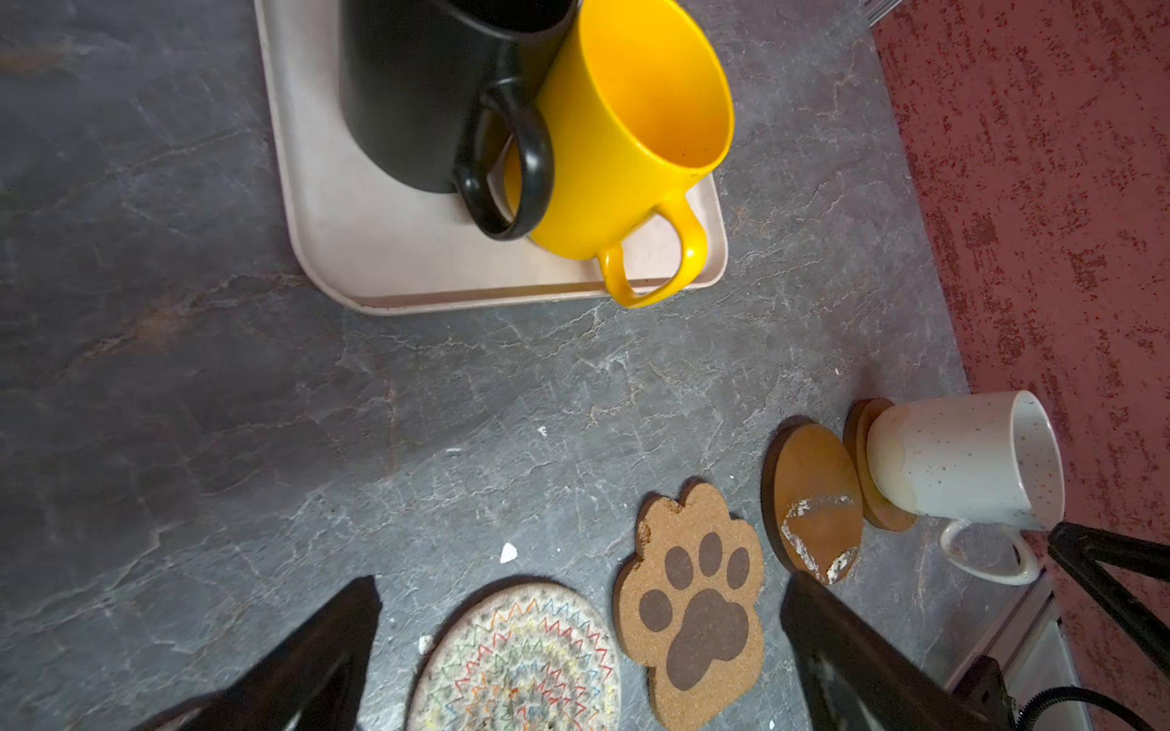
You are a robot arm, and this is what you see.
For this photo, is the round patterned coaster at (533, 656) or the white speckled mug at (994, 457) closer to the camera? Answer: The round patterned coaster, I think.
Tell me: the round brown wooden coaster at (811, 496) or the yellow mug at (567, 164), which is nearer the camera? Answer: The nearer one is the yellow mug.
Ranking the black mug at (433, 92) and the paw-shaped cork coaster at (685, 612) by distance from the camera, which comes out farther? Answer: The paw-shaped cork coaster is deeper.
